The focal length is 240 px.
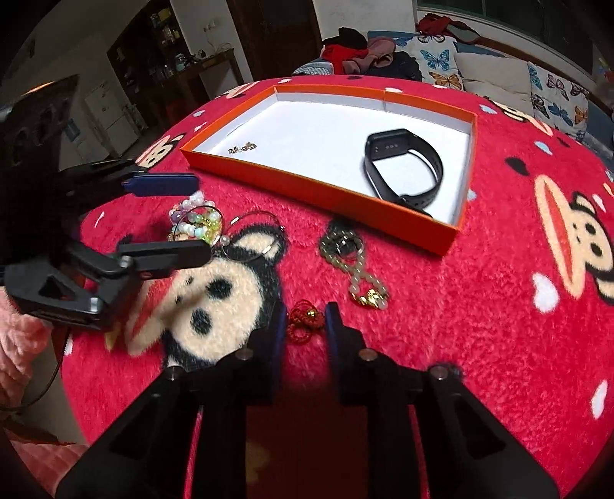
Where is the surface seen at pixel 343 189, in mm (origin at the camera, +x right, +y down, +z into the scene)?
(22, -37, 140)

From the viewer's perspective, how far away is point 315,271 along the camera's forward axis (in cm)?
14.6

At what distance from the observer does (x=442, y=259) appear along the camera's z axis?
0.446 feet

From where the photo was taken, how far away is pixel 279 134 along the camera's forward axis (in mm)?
255

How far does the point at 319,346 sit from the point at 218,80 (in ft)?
10.088

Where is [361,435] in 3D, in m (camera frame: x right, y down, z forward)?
(0.026, 0.091, 0.087)

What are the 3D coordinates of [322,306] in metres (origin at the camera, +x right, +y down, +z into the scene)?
(0.009, 0.032, 0.133)

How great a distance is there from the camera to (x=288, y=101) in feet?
1.040

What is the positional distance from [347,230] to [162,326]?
153mm

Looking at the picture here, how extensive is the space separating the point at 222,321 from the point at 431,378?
122 millimetres

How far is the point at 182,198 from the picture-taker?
0.744ft

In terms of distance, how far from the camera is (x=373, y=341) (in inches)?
4.57

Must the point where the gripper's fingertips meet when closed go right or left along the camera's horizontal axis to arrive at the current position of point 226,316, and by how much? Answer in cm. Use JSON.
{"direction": "left", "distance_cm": 5.2}

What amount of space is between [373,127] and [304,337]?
0.226 m

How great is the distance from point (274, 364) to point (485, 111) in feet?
1.354

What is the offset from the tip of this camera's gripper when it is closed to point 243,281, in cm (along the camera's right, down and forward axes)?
(-4.4, -1.6, 2.3)

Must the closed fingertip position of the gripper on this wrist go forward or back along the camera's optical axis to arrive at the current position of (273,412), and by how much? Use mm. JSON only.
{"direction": "back", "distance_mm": 28}

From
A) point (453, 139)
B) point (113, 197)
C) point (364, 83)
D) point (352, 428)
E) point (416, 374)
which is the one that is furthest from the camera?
point (364, 83)

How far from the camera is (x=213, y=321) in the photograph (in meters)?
0.138

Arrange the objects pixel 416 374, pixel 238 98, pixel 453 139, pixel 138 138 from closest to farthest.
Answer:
pixel 416 374
pixel 453 139
pixel 238 98
pixel 138 138

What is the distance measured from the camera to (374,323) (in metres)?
0.122

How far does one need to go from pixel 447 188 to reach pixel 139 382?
0.923 feet

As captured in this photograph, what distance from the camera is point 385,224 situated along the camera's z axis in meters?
0.143

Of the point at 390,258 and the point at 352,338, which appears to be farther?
the point at 390,258

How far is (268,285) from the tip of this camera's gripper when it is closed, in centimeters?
3.4

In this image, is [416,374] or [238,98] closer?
[416,374]

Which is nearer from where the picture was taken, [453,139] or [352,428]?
[352,428]
